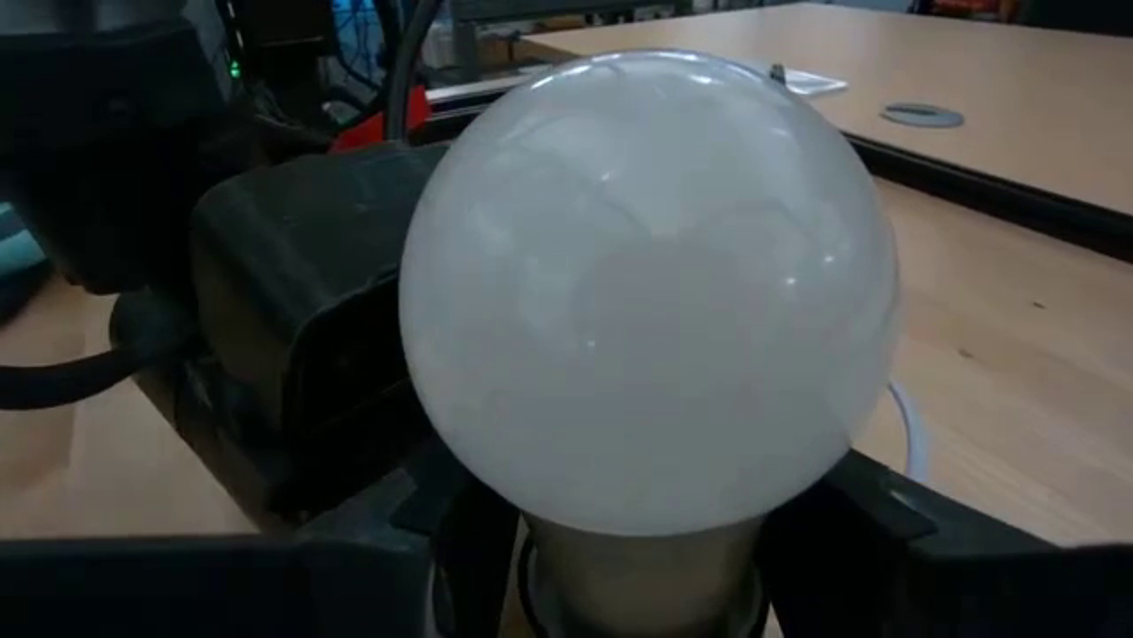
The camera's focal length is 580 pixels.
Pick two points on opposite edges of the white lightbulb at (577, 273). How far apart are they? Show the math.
Physical size ~ 5.8 cm
Opposite edges: (437, 167), (832, 467)
Apparent size = sqrt((832 - 437)**2 + (467 - 167)**2) = 496 px
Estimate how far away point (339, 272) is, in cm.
10.4
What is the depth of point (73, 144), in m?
0.12
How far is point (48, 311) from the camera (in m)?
0.31
